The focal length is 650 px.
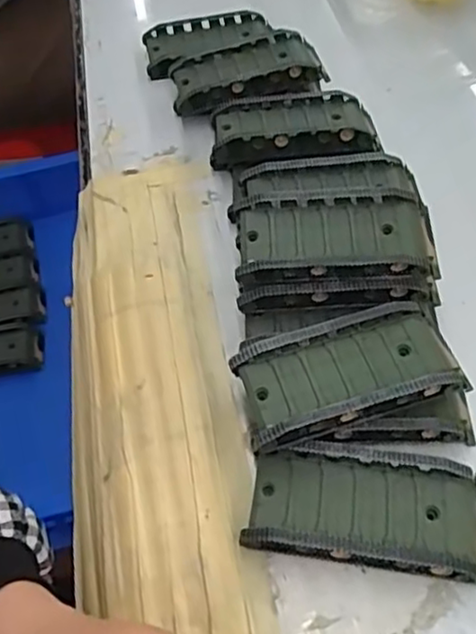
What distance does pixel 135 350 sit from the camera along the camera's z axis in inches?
12.55

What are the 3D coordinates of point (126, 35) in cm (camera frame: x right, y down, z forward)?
(-8.4, -21.2, 47.1)

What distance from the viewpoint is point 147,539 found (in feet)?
0.90

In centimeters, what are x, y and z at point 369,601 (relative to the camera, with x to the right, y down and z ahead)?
(5.1, 11.0, 26.4)

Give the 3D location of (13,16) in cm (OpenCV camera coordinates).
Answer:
(-26.8, -35.9, 74.3)

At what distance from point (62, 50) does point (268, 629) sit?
702 millimetres

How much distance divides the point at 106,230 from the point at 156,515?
169 mm

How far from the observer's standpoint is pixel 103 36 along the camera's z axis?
1.563 feet

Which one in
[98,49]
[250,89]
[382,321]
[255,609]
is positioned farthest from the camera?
[98,49]

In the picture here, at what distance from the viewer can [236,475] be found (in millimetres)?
289

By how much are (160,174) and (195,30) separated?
0.455 feet

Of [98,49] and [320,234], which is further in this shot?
[98,49]

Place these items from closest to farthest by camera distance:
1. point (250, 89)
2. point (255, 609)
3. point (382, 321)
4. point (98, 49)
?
point (255, 609)
point (382, 321)
point (250, 89)
point (98, 49)

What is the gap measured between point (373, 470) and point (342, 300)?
0.08 meters

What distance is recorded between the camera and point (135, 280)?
343 millimetres

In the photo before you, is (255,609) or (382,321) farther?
(382,321)

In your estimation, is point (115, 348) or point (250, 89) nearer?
point (115, 348)

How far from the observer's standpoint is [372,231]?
0.31m

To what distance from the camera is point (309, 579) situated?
0.883 ft

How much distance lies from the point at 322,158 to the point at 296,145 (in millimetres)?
18

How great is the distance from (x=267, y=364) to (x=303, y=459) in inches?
1.69

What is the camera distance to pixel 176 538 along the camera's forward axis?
0.890ft

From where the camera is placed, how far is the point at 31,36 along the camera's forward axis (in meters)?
0.74
